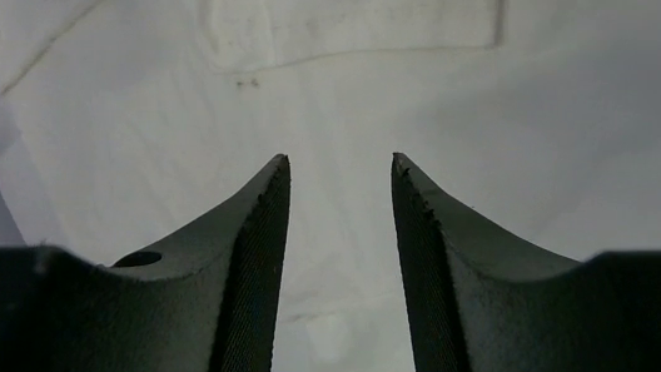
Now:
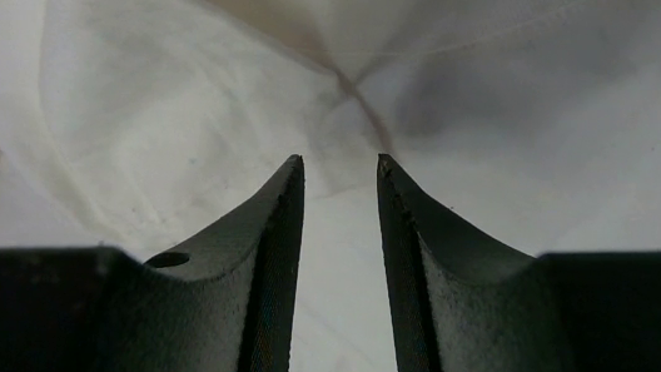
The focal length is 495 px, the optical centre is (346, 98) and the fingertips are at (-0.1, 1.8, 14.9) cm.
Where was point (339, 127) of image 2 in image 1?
out of view
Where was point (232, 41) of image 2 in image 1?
out of view
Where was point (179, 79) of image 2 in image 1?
out of view
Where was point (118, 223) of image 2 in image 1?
[225, 31]
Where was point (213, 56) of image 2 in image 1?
out of view
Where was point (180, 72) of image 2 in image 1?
out of view
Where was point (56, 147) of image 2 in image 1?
out of view
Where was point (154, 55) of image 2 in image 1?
out of view
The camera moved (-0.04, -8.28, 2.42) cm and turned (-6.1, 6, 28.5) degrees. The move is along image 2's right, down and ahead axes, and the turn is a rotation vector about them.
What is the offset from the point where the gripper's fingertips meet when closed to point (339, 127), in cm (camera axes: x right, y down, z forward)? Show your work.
In image 1: out of view, so can't triangulate
Depth: about 15.7 cm
Right of the camera = (x - centre x) * depth / focal length = (339 - 346) * 15.7 / 495 = -0.2 cm
Down from the camera = (y - centre y) * depth / focal length = (127 - 98) * 15.7 / 495 = 0.9 cm
Offset = (right, down, depth) - fingertips = (-0.2, 0.9, 15.7) - (-0.1, 1.8, 14.9) = (-0.1, -0.9, 0.8) cm
Between the fingers? maybe
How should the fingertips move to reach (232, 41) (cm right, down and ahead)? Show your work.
In image 1: out of view, so can't triangulate
Depth: about 13.7 cm
Right of the camera = (x - centre x) * depth / focal length = (232 - 346) * 13.7 / 495 = -3.2 cm
Down from the camera = (y - centre y) * depth / focal length = (41 - 98) * 13.7 / 495 = -1.6 cm
Offset = (right, down, depth) - fingertips = (-3.2, -1.6, 13.7) - (-0.1, 1.8, 14.9) = (-3.1, -3.4, -1.2) cm
Between the fingers? no
